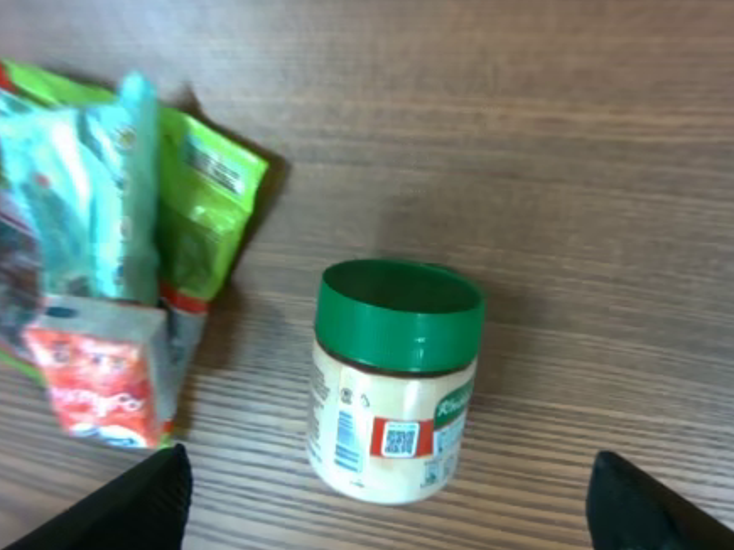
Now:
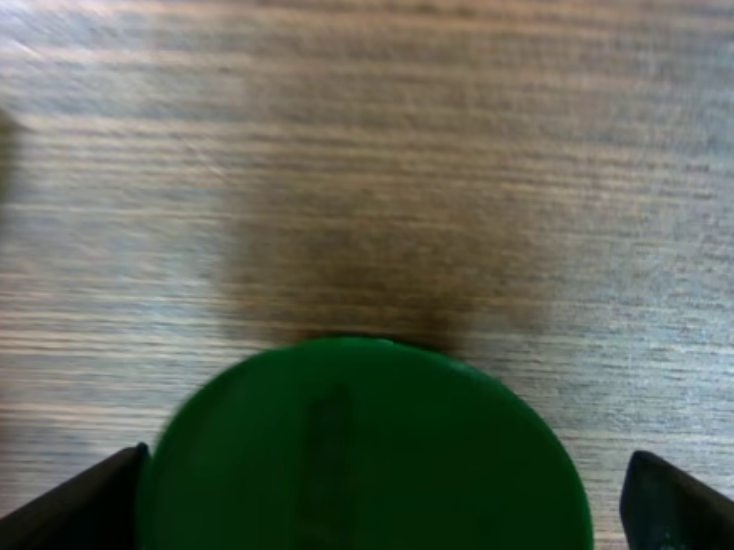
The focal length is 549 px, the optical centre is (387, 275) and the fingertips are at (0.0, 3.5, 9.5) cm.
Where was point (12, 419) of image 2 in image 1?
[255, 300]
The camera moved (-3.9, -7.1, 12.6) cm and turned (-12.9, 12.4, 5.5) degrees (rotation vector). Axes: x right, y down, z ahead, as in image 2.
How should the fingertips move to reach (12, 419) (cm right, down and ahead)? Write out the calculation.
Same point in image 1: (255, 300)
Lens distortion: small
Corrected for the turn = (255, 300) rotated by (12.9, -12.4, -5.5) degrees = (114, 192)
Shift in y = 192 - 419 = -227 px
Pixels from centre = 192 - 275 = -83 px
Depth = (focal length · move down - pixels from centre · move ahead) / shift = (549 · (-7.1) - (-83) · 12.6) / (-227) = (-3897.9 - (-1045.8)) / (-227) = -2852.1 / (-227) = 12.6 cm
Right of the camera = (x - centre x) · depth / focal length = (12 - 387) · 12.6 / 549 = -8.6 cm
Down from the camera = (y - centre y) · depth / focal length = (419 - 275) · 12.6 / 549 = 3.3 cm
From the fingertips = (right, down, depth) - fingertips = (-8.6, 3.3, 12.6) - (0.0, 3.5, 9.5) = (-8.6, -0.2, 3.1) cm
Between the fingers? no
